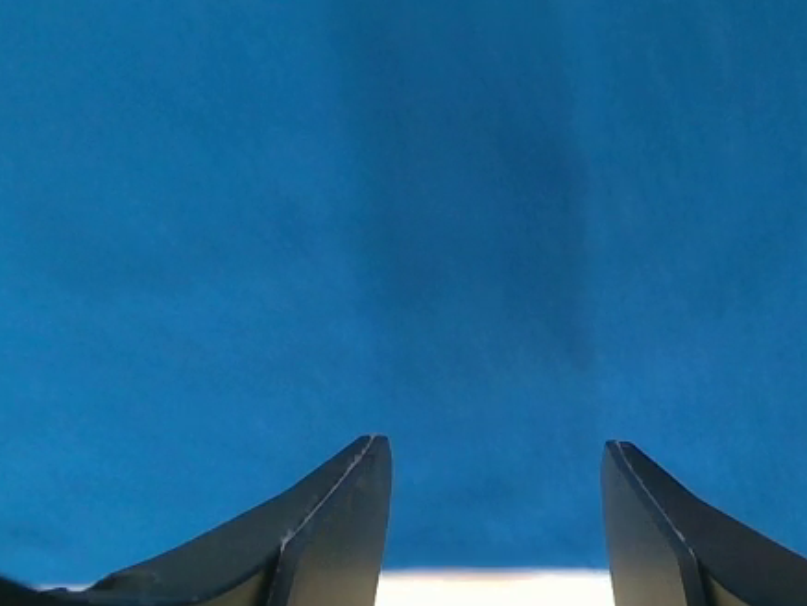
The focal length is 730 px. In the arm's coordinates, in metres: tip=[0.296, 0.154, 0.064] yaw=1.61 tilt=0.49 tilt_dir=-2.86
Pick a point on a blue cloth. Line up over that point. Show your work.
Blue cloth: at (505, 202)
Going straight down, the gripper lands at: (519, 366)
Error right in the image ≈ -0.004 m
Error up in the image ≈ 0.044 m
Image right, in the arm's axes = (cos(yaw), sin(yaw)) = (cos(1.61), sin(1.61)) = (-0.039, 0.999)
Image up, in the arm's axes = (-sin(yaw), cos(yaw)) = (-0.999, -0.039)
Move = error right · image right + error up · image up = -0.004 · (-0.039, 0.999) + 0.044 · (-0.999, -0.039) = (-0.044, -0.006) m
Target = tip + move = (0.296, 0.154) + (-0.044, -0.006) = (0.252, 0.148) m
Length of the move = √((-0.044)² + (-0.006)²) = 0.044 m
Already lined up (within 0.02 m)? 0.044 ≥ 0.02, so no
